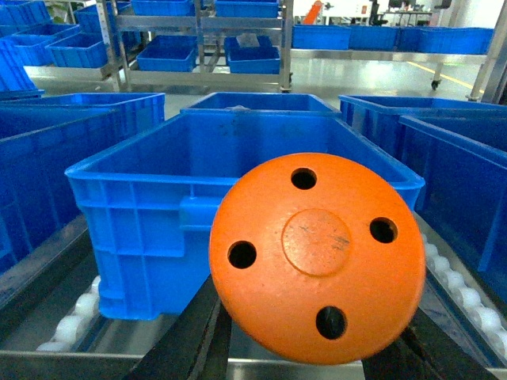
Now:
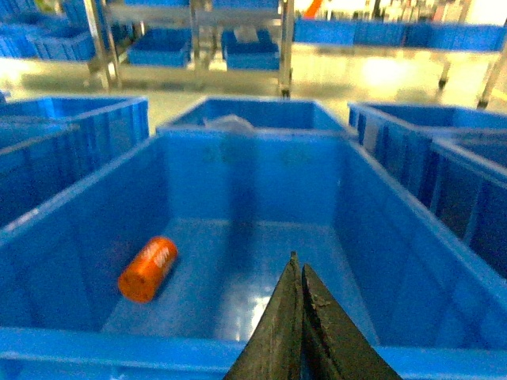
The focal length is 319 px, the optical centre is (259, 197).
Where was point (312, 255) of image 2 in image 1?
hidden
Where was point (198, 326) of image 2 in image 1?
hidden
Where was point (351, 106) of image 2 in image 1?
[341, 97]
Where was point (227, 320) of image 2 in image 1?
hidden
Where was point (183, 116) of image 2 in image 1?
[198, 104]
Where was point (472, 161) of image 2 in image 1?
[425, 126]
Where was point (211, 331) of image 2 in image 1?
hidden
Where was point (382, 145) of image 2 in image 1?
[365, 126]
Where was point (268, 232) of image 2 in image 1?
hidden
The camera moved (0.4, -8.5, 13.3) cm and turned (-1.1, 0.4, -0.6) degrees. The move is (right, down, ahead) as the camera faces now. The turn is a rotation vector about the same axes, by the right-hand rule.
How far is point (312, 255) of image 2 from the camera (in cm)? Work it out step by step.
In image 1: hidden, so can't triangulate
Estimated depth: about 49.2 cm
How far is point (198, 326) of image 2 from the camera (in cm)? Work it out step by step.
In image 1: hidden, so can't triangulate
Estimated depth: about 35.9 cm
